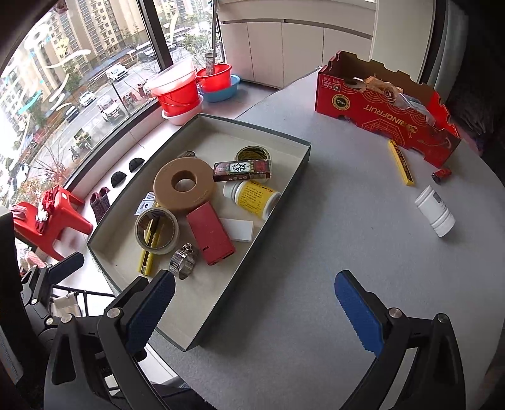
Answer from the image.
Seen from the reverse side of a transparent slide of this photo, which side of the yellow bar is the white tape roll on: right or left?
right

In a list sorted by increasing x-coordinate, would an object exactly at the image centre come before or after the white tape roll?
after

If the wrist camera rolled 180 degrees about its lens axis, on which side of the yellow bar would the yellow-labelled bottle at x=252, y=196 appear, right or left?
right

